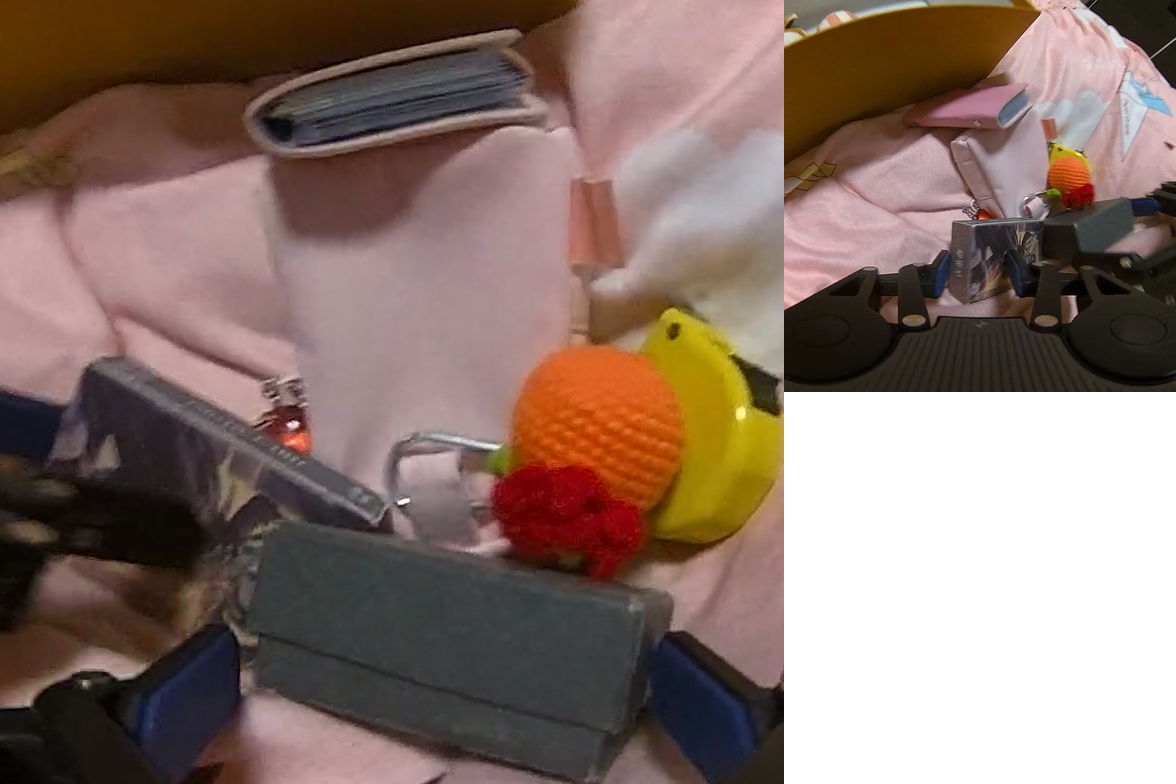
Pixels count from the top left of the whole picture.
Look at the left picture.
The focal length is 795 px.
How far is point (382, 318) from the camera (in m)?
0.204
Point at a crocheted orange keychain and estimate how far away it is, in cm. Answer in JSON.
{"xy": [591, 419], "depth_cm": 17.0}
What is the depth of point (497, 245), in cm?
19.5
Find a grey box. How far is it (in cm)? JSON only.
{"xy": [450, 651], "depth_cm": 12.6}
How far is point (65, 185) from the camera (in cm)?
25.7
